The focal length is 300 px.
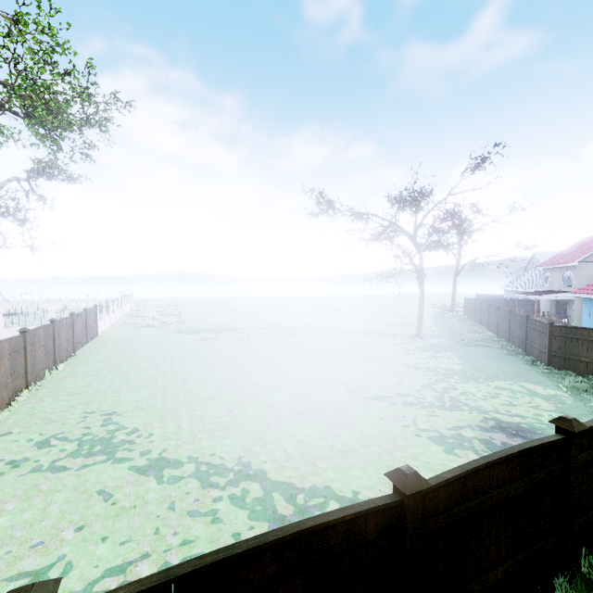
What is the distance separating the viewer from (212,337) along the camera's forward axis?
77.5ft

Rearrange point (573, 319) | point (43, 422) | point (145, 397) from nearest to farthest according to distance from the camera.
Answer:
point (43, 422)
point (145, 397)
point (573, 319)

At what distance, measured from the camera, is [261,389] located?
1236 cm

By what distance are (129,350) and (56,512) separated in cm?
1469

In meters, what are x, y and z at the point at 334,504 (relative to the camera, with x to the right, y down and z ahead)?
(0.78, 4.22, 6.02)

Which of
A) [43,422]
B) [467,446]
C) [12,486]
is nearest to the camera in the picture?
[12,486]

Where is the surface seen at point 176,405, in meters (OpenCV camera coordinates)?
(-4.36, 3.95, 10.77)

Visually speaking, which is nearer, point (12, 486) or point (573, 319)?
point (12, 486)

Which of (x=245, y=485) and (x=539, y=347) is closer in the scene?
(x=245, y=485)

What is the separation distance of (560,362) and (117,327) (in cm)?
3357

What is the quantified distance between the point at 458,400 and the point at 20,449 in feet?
45.7

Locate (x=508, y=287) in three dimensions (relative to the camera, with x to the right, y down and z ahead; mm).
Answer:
(37109, -1543, 51969)

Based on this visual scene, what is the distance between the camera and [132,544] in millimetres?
5086

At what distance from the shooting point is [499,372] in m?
14.8

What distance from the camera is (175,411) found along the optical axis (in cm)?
1023

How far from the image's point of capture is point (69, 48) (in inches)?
871

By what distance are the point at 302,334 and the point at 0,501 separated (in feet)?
65.9

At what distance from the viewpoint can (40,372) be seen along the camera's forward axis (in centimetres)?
1343

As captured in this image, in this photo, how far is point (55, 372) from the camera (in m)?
14.4

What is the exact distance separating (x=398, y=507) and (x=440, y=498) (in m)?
0.60

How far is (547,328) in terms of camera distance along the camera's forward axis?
15430 mm

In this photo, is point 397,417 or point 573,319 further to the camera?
point 573,319

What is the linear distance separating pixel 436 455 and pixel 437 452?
0.51 feet
